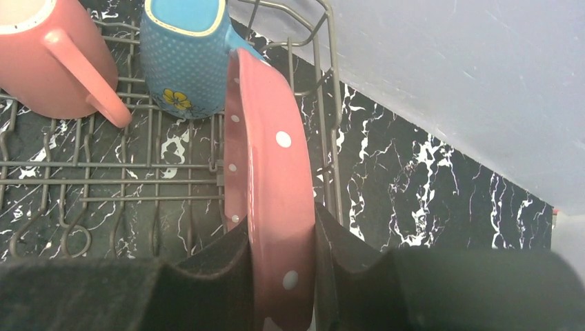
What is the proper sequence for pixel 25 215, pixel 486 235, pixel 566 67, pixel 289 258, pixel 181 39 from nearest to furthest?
pixel 289 258, pixel 181 39, pixel 25 215, pixel 566 67, pixel 486 235

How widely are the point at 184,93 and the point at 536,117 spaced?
0.378 metres

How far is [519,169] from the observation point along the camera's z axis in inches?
16.69

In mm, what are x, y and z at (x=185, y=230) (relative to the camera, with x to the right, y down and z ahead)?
(-102, 59, 283)

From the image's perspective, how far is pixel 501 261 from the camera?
0.033 meters

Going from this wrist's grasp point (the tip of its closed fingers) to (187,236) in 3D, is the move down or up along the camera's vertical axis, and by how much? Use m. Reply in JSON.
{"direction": "down", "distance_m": 0.046}

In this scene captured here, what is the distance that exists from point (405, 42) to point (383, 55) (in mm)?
30

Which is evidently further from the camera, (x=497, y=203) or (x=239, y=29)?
(x=497, y=203)

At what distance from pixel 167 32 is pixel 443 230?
0.377 metres

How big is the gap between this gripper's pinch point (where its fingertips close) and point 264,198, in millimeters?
49

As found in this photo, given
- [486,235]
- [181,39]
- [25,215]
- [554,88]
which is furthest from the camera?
[486,235]

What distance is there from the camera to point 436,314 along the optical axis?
1.19 inches

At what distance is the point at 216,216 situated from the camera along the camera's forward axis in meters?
0.295

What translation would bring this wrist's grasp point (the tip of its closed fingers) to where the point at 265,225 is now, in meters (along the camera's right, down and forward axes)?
(-0.001, 0.001, -0.050)

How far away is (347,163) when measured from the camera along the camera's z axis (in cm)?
35.9

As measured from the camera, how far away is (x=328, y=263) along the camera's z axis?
0.080 meters

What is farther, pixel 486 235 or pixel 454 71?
pixel 486 235

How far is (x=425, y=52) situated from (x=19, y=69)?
343 millimetres

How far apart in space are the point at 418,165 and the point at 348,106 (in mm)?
122

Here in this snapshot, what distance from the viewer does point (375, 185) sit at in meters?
0.366

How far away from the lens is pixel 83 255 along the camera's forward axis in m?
0.252

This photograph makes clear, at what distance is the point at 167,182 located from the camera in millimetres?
282

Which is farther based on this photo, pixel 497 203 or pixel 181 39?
pixel 497 203

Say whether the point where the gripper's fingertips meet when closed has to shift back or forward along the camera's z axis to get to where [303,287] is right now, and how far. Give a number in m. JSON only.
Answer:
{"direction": "back", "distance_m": 0.044}

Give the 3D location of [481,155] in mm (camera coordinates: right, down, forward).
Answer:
(272, -19, 427)

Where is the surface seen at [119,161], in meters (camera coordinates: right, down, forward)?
(-0.161, -0.006, 0.275)

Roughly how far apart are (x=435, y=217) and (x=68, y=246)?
1.307 feet
